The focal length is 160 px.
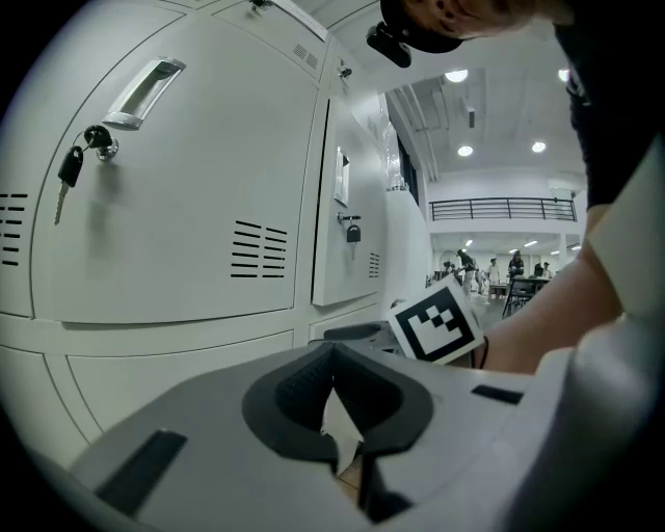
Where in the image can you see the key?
(71, 166)

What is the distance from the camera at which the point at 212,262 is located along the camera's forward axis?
0.13m

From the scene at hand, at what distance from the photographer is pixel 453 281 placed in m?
0.11

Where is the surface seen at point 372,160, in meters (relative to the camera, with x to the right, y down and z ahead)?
(0.112, -0.296, 0.385)

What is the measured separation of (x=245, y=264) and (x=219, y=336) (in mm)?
80

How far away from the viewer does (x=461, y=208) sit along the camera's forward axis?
438.9 cm

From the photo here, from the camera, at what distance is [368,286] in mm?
363

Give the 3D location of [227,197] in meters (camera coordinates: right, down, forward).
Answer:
(-0.106, -0.070, 0.135)

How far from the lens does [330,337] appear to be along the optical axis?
0.751 ft

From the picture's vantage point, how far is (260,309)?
170 millimetres

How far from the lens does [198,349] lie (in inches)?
4.61

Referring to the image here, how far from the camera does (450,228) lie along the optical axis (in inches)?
184.83

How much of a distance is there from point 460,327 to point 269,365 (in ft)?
0.46

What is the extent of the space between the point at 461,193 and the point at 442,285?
661.7 centimetres

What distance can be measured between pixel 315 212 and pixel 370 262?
0.630ft

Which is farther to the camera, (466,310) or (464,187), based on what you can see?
(464,187)

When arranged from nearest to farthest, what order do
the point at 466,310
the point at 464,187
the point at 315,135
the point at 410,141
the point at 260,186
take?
1. the point at 466,310
2. the point at 260,186
3. the point at 315,135
4. the point at 410,141
5. the point at 464,187

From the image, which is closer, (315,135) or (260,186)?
(260,186)
